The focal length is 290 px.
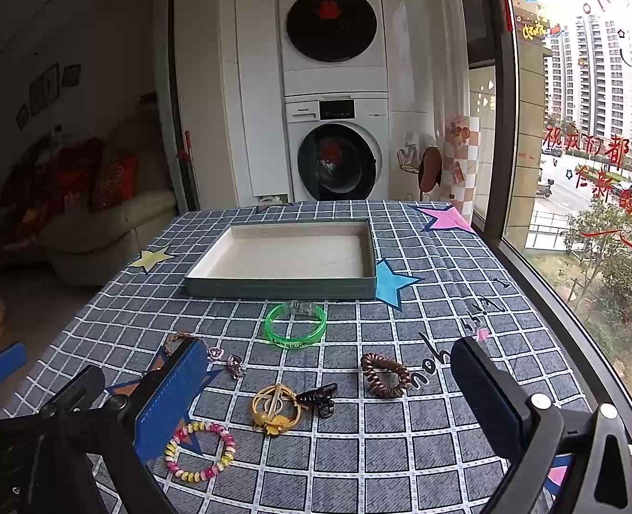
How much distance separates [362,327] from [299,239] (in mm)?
269

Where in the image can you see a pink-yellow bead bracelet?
(201, 451)

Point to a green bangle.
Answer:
[295, 325]

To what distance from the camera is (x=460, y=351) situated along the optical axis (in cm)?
9.2

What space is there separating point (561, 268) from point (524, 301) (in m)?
0.93

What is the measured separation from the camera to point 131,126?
1.65 metres

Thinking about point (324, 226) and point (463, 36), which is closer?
point (324, 226)

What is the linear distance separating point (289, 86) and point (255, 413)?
64.06 inches

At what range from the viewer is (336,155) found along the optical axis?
1.51 metres

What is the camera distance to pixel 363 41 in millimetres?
1247

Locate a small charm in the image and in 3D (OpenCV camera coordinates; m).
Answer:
(236, 365), at (-0.090, 0.121, 0.299)

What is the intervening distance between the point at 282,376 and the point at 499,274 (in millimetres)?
371

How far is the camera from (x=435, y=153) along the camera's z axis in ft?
4.20

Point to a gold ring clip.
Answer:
(275, 408)

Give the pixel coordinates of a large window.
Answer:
(617, 172)

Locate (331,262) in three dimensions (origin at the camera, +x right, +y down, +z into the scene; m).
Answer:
(0.025, 0.009, 0.483)

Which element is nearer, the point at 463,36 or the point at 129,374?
the point at 129,374

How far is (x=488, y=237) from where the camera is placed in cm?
132.6

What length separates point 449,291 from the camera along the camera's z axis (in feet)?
1.26

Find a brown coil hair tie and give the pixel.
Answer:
(385, 375)

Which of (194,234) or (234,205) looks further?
(234,205)

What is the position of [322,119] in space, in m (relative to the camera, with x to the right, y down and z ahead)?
(0.030, -0.773, 1.503)

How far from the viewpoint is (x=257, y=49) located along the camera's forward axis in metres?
1.33
